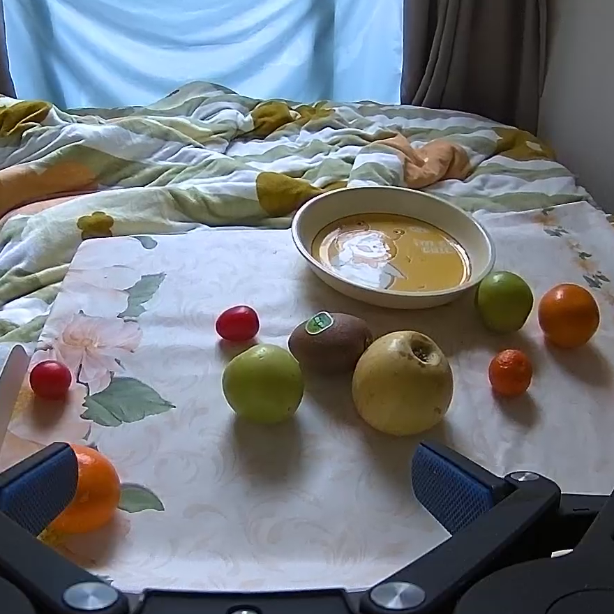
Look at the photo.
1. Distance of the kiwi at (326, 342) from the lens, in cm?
36.7 centimetres
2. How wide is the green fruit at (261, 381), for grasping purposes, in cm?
5.4 centimetres
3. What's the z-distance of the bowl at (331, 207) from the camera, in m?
0.539 metres
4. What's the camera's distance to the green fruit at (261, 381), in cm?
33.7 centimetres
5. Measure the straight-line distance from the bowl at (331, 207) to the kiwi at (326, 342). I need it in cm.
22.3 centimetres
